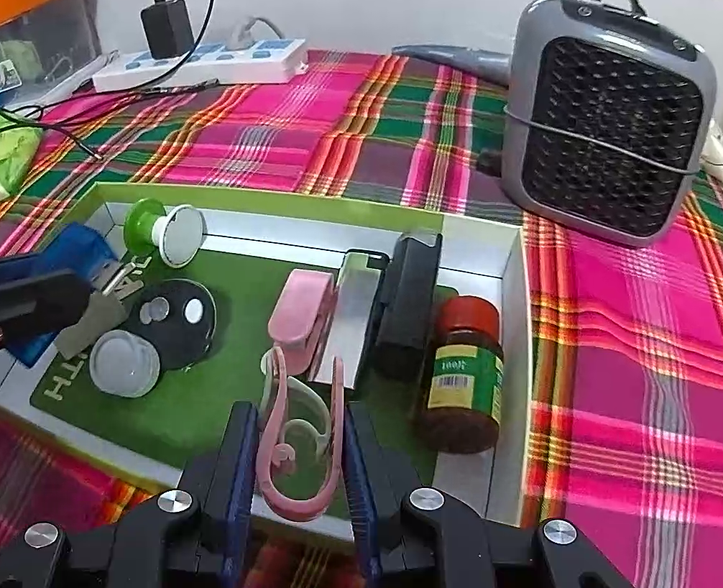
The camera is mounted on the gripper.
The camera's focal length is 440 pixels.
Which is nearer to us in this shot, the green tray at (509, 283) or the pink clip at (300, 509)?
the pink clip
Which is nearer to us in this shot, the spot at (164, 329) or the spot at (219, 81)?
the spot at (164, 329)
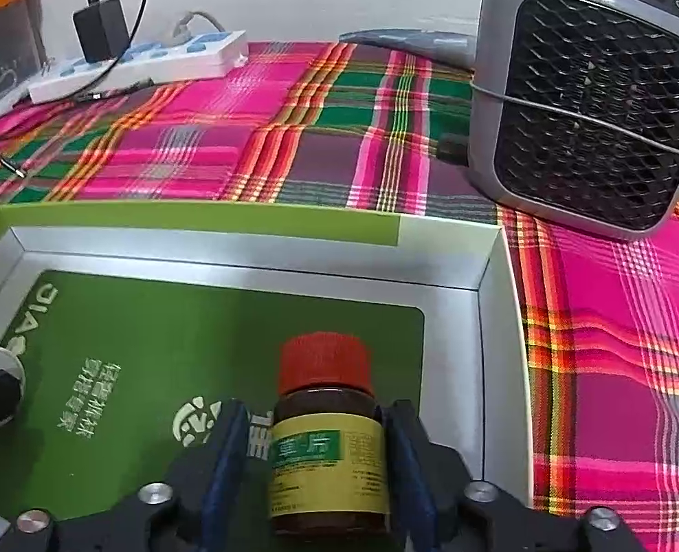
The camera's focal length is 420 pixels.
Which is nearer to us in this shot, the spot at (436, 103) or the grey fan heater at (592, 100)?
the grey fan heater at (592, 100)
Which is nearer to us in this shot, the brown bottle at (327, 450) or the spot at (331, 29)?
the brown bottle at (327, 450)
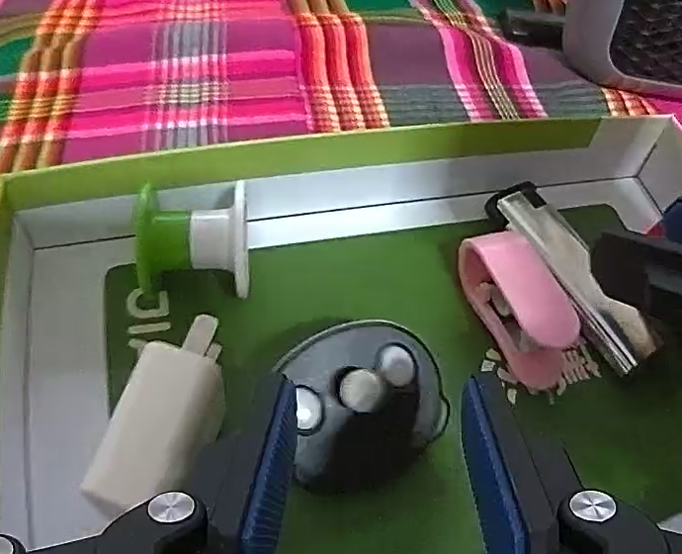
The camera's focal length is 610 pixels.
Which is nearer to us in this shot, the spot at (577, 205) or the black suction mount at (362, 413)?
the black suction mount at (362, 413)
Which is nearer to us in this shot, the spot at (370, 549) or the spot at (639, 47)?
the spot at (370, 549)
